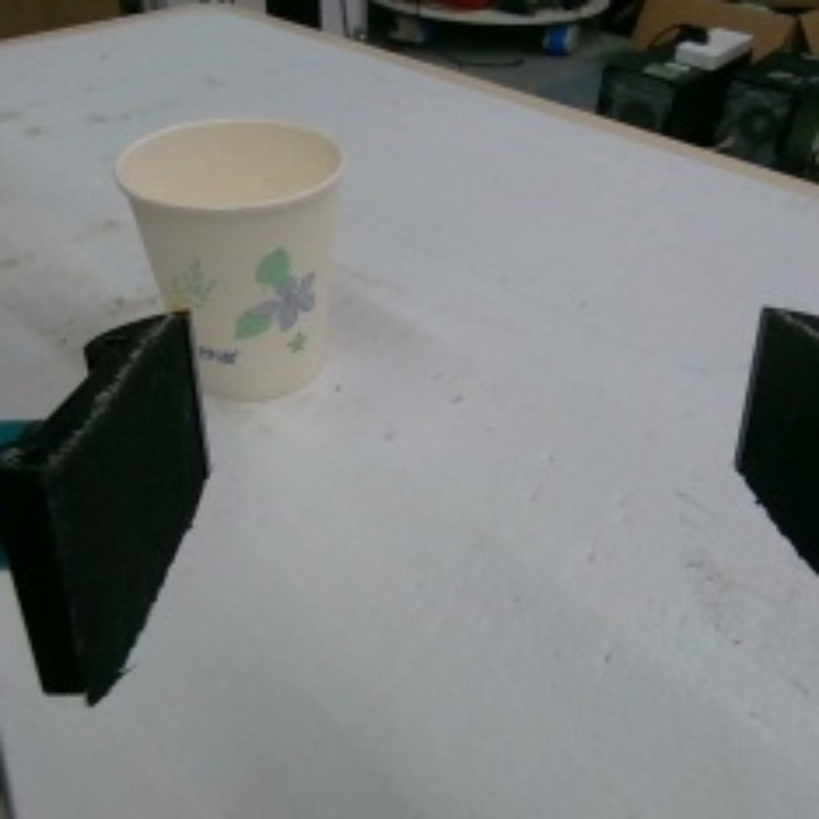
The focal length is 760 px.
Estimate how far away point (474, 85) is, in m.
0.558
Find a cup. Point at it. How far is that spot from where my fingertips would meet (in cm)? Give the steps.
Where the fingertips would meet: pixel (472, 442), depth ≈ 11.2 cm
Cup: pixel (229, 180), depth ≈ 27.8 cm
Forward = object depth − fingertip depth = 27.8 − 11.2 = 16.6 cm
Right of the fingertips ≈ -7.6 cm
Down from the fingertips ≈ -8.6 cm
Straight-line distance = √(forward² + right² + down²) = √(16.6² + (-7.6)² + (-8.6)²) = 20.2 cm
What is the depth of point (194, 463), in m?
0.104
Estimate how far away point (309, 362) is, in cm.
27.9
